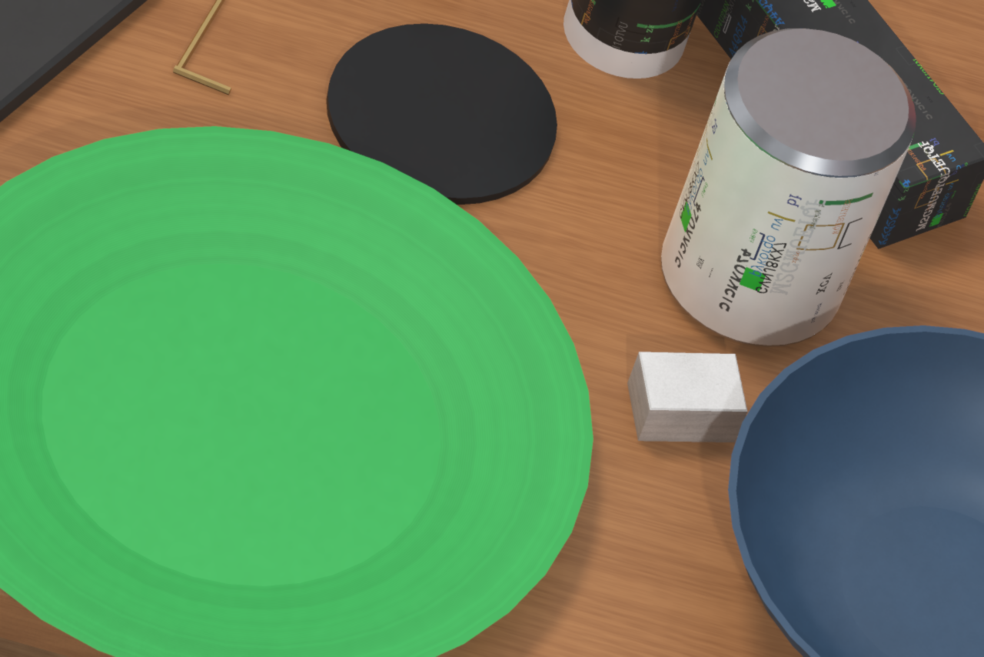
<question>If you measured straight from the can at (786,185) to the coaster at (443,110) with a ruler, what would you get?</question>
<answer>0.18 meters.</answer>
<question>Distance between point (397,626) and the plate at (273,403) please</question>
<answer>0.11 meters.</answer>
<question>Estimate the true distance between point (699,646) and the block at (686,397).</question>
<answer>0.10 meters.</answer>
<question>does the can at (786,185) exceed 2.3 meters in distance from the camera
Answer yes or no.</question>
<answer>No.</answer>
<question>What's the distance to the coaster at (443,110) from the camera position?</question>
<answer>1.38 meters.</answer>
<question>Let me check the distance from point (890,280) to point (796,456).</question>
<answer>0.12 meters.</answer>
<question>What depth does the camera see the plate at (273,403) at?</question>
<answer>1.28 meters.</answer>
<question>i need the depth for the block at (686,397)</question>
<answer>1.29 meters.</answer>
